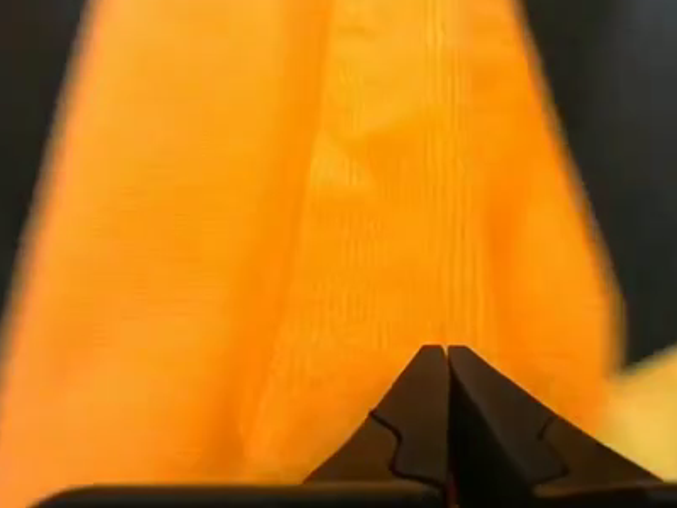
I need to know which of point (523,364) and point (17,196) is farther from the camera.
That's point (17,196).

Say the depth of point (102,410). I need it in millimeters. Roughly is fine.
Approximately 120 millimeters.

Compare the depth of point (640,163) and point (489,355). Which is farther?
Farther: point (640,163)

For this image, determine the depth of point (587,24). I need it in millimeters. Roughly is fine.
About 184 millimeters from the camera.

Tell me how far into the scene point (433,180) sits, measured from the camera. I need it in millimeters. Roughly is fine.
Its depth is about 139 millimeters.

